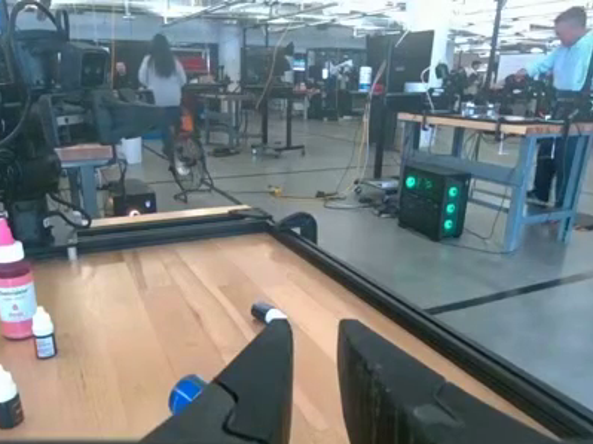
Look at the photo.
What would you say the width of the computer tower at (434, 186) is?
roughly 47.3 cm

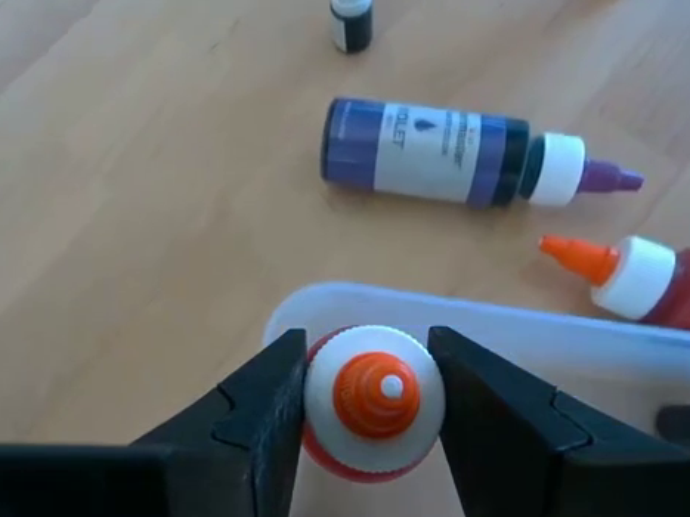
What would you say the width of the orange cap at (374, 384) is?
roughly 1.5 cm

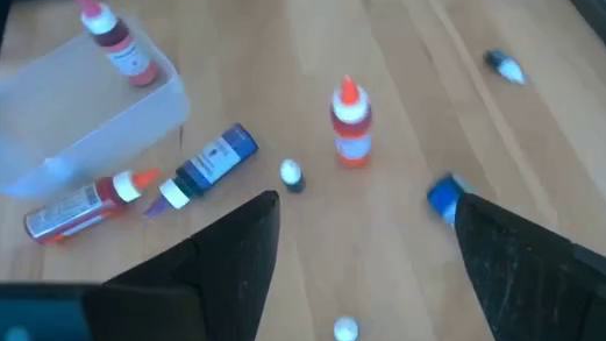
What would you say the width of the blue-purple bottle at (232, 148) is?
roughly 3.1 cm

